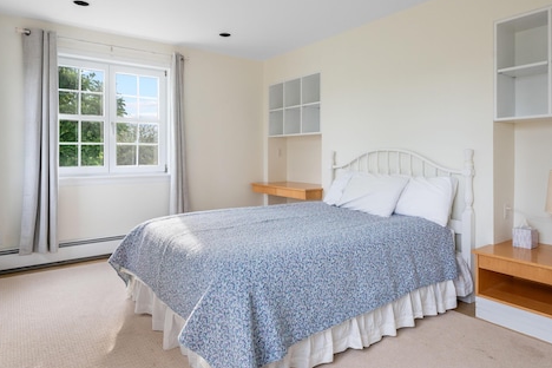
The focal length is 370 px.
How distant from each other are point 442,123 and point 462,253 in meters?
1.05

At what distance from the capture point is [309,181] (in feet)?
16.1

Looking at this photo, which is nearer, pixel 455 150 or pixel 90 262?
pixel 455 150

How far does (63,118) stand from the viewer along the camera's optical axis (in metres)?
3.94

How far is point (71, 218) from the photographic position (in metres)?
3.98

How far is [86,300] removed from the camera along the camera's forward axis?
3.02 meters

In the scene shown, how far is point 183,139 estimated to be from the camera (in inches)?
176

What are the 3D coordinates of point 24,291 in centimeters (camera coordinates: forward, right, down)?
(320, -208, 89)

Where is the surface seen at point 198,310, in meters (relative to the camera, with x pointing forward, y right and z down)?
(1.74, -0.35, 0.57)

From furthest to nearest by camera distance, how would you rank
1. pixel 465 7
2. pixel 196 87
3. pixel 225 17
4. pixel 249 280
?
pixel 196 87 → pixel 225 17 → pixel 465 7 → pixel 249 280

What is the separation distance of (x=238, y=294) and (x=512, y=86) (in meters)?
2.56

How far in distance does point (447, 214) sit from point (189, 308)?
196 centimetres

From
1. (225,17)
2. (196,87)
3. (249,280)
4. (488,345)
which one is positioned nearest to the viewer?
(249,280)

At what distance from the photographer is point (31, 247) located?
371 centimetres

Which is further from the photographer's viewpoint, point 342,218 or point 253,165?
point 253,165

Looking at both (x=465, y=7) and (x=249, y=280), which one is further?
(x=465, y=7)

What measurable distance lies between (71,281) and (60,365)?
60.2 inches

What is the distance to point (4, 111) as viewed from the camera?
358cm

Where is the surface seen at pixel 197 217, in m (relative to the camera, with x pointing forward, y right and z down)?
(2.88, -0.60, 0.25)

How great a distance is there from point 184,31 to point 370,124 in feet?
7.18

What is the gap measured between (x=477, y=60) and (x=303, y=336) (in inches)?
92.9

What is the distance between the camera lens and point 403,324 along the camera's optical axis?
242 centimetres

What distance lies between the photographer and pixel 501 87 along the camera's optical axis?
2661mm
